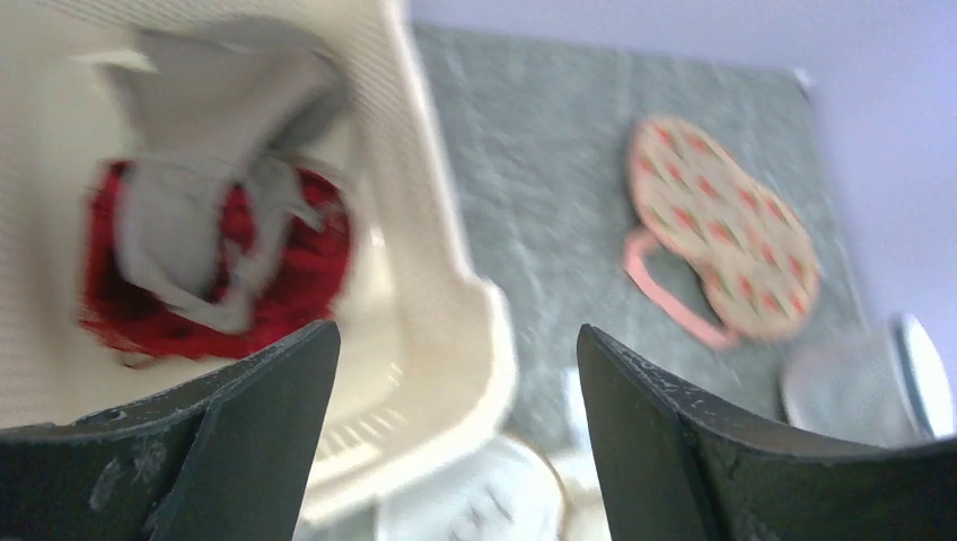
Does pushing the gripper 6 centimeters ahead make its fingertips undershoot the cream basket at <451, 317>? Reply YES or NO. YES
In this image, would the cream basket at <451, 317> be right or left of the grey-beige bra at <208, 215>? right
